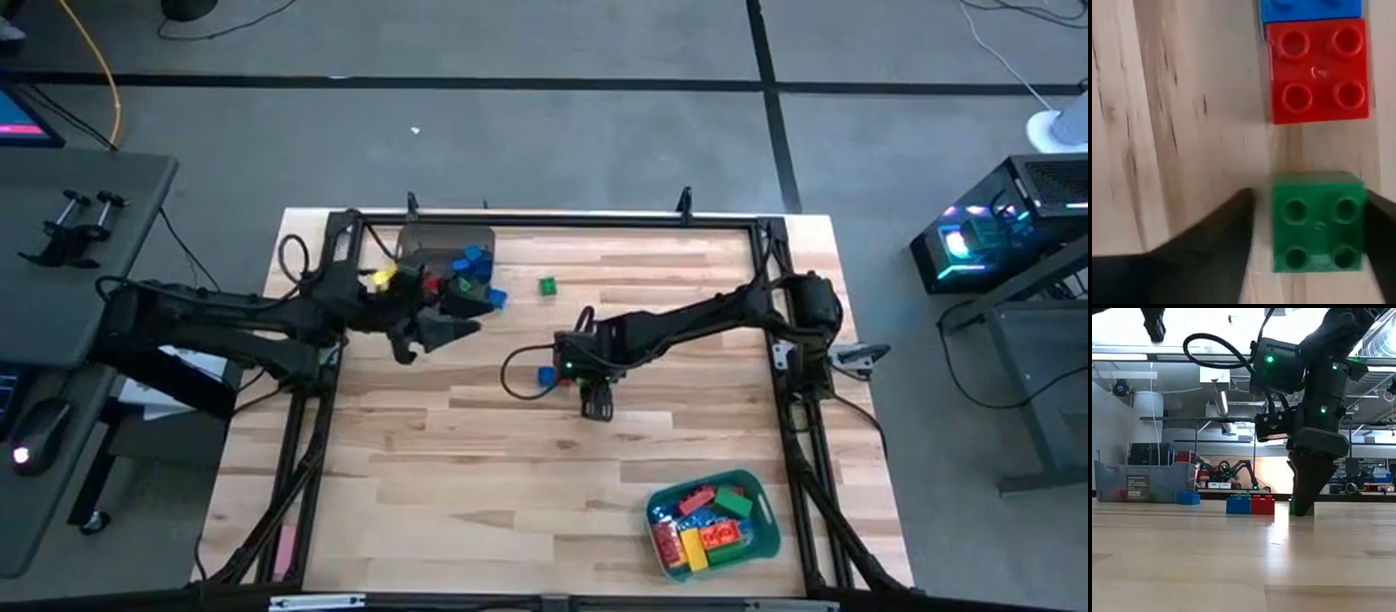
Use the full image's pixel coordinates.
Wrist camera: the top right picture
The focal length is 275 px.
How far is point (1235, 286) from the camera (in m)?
0.08
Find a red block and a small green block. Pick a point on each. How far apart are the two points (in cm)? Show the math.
Red block: at (1318, 71), depth ≈ 8.5 cm
Small green block: at (1318, 221), depth ≈ 9.1 cm
Gap across the image ≈ 4.8 cm
Depth gap = 9.1 − 8.5 = 0.6 cm
Total distance = √(gap across the image² + depth gap²) = √(4.8² + 0.6²) = 4.8 cm
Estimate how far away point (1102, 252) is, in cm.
11.0
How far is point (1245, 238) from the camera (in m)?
0.09
